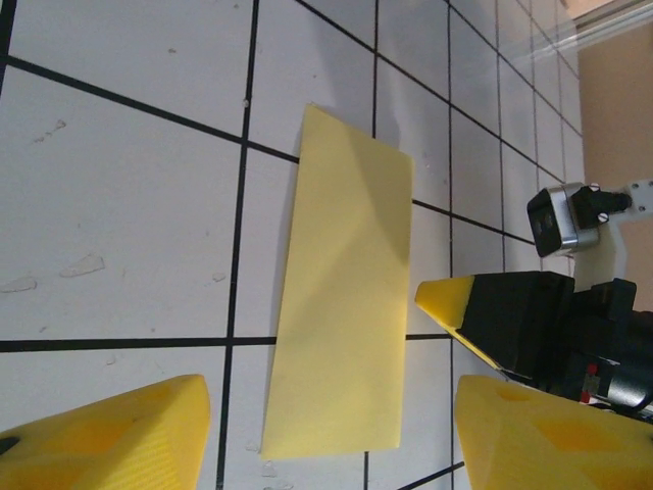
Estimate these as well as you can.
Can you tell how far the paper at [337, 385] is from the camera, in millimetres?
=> Estimated at 236 mm.
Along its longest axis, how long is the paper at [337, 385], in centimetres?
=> Estimated 19.9 cm.
